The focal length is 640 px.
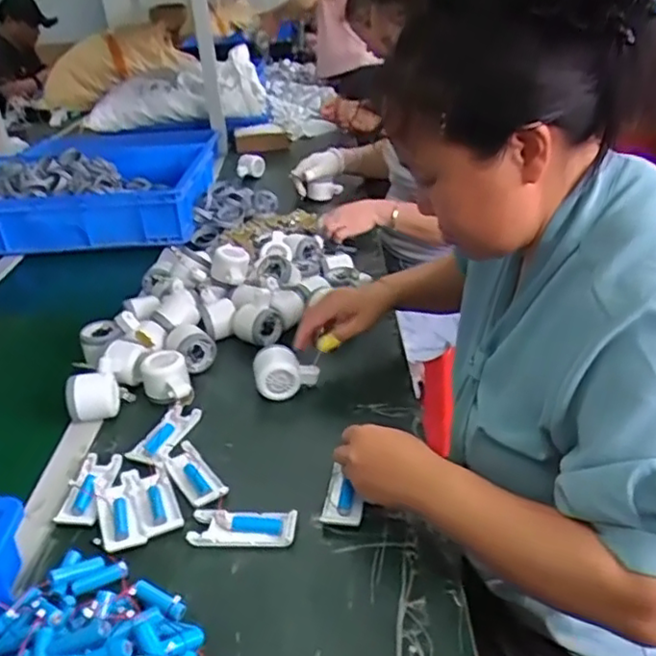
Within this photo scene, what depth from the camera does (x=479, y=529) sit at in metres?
0.547

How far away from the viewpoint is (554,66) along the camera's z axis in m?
0.512

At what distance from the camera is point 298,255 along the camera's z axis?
1.209 metres

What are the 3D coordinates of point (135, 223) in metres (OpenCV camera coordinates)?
(-0.417, -0.226, 1.383)

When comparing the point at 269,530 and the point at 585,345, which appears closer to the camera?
the point at 585,345

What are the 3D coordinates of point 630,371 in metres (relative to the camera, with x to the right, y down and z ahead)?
(0.230, 0.033, 0.487)

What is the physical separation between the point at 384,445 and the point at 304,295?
44.4cm

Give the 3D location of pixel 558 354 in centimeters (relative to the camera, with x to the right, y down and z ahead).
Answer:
(20.2, 2.3, 56.2)

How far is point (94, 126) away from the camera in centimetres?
232.8

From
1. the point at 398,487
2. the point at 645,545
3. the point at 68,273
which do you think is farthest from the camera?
the point at 68,273

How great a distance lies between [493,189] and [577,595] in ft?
1.105

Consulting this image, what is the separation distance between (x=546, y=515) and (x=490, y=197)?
0.273m

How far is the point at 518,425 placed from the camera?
0.615 meters

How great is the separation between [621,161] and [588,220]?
0.064 m

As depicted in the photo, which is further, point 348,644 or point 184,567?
point 184,567

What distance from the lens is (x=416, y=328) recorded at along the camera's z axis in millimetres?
1387

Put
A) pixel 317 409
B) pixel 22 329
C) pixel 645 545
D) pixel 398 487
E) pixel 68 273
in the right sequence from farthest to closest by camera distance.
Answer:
pixel 68 273, pixel 22 329, pixel 317 409, pixel 398 487, pixel 645 545

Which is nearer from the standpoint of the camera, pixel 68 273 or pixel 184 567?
pixel 184 567

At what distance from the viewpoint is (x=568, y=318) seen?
55.2 centimetres

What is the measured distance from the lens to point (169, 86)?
231.1cm

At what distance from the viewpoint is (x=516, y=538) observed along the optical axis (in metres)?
0.533

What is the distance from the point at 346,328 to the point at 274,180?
1473mm

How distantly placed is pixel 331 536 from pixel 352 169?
117.5 centimetres
